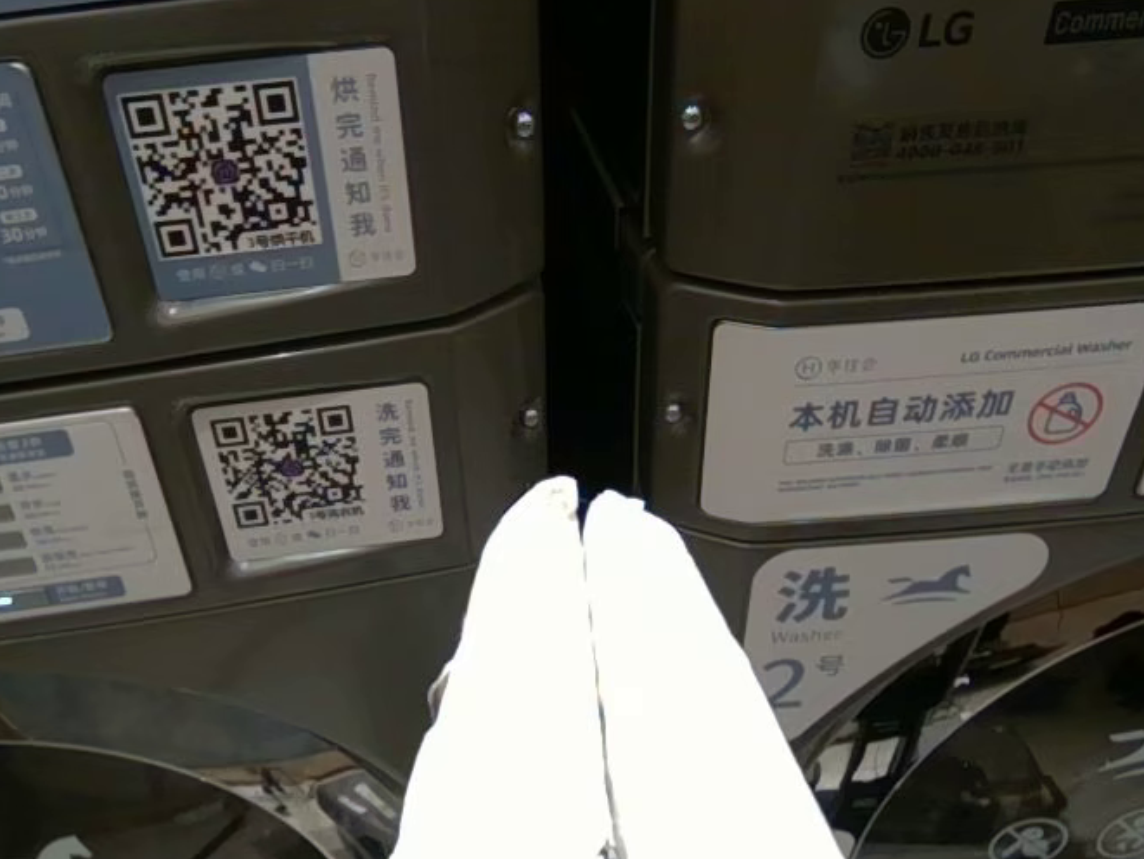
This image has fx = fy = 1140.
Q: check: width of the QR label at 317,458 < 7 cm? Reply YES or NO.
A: NO
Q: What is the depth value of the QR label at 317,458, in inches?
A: 19.9 in
